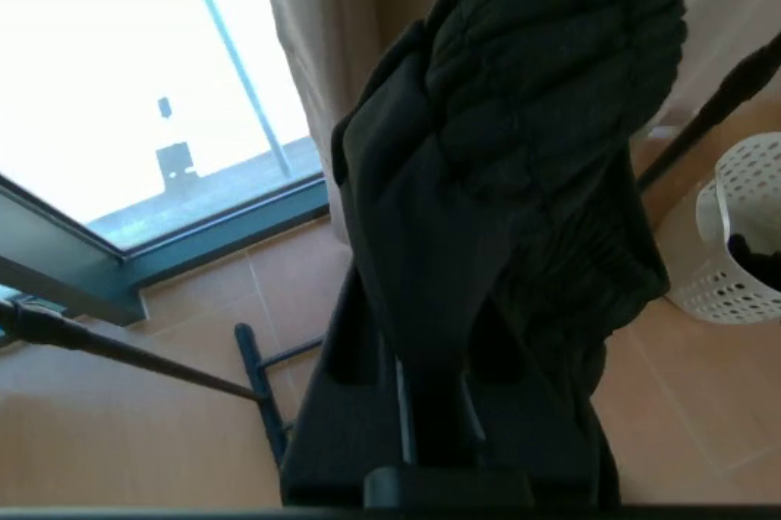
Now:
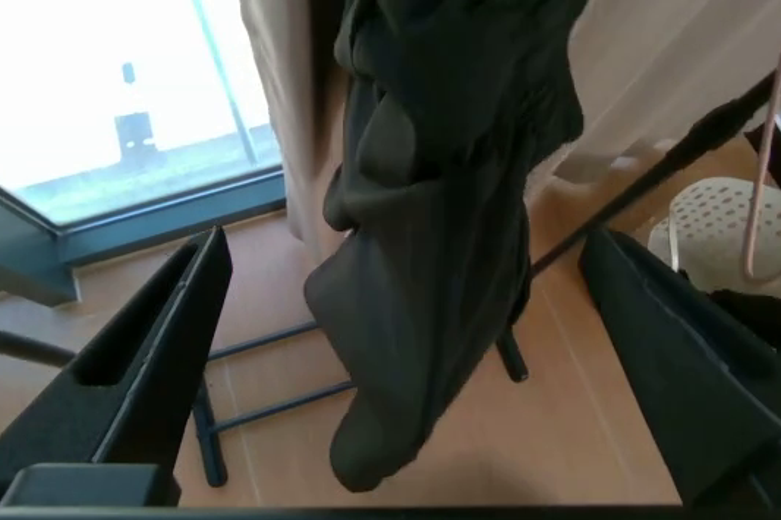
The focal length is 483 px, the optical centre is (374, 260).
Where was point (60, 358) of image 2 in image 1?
[148, 361]
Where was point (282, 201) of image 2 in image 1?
[324, 207]
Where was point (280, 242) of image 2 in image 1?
[326, 247]
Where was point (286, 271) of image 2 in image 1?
[335, 274]
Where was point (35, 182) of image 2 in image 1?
[103, 214]
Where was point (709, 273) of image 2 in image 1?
[768, 234]
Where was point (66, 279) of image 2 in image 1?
[134, 299]
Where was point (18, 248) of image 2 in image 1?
[92, 274]
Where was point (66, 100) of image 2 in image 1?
[124, 134]
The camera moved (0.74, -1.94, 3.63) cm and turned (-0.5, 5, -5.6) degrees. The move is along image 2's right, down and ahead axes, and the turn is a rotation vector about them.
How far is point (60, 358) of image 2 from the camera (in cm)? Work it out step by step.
In image 1: (148, 361)
Lens distortion: small
Corrected for the turn = (148, 361) rotated by (0.5, -5, 5.6) degrees = (86, 336)
Shift in x = 86 - 60 = 26 px
Pixels from centre = 86 - 374 = -288 px
Depth = (focal length * move right - pixels from centre * move ahead) / shift = (483 * 0.74 - (-288) * 3.63) / 26 = (357.42 - (-1045.44)) / 26 = 1402.86 / 26 = 54.0 cm
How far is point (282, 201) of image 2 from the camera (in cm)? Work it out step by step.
In image 1: (324, 207)
Lens distortion: small
Corrected for the turn = (324, 207) rotated by (0.5, -5, 5.6) degrees = (287, 195)
Shift in y = 195 - 201 = -6 px, too small to triangulate
Depth by eye ~ 127.3 cm
